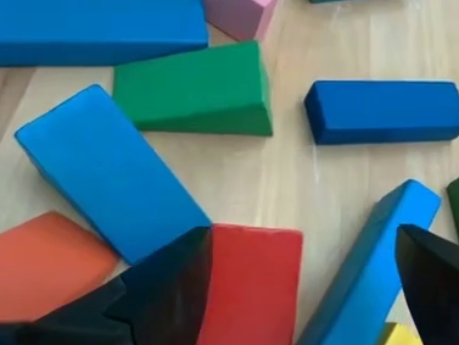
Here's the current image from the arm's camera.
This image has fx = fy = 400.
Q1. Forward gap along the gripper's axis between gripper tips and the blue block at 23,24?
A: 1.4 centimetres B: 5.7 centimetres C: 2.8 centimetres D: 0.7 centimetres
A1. B

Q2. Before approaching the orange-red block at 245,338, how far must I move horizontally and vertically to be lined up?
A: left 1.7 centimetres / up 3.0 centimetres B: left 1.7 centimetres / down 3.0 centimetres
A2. B

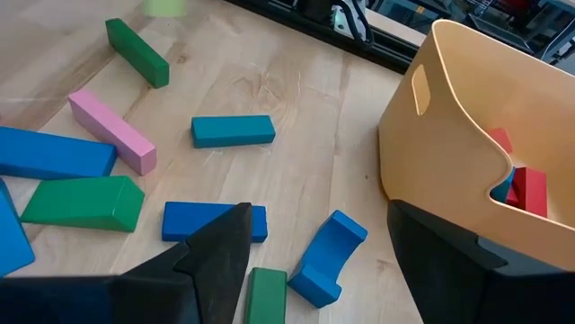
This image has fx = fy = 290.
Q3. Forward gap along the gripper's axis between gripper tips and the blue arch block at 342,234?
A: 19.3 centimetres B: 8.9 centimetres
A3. B

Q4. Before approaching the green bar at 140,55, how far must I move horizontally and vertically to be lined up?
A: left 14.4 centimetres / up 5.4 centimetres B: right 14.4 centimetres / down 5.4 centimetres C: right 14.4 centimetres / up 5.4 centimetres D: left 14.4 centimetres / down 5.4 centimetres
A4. A

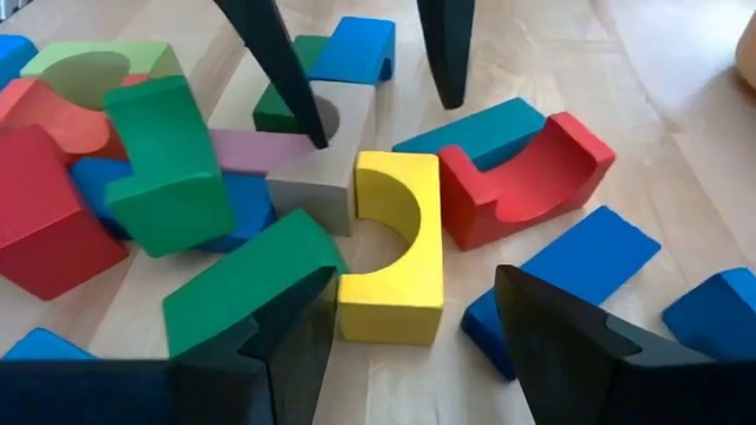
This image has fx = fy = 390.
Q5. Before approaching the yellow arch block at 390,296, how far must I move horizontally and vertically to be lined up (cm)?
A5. left 0.8 centimetres / down 0.3 centimetres

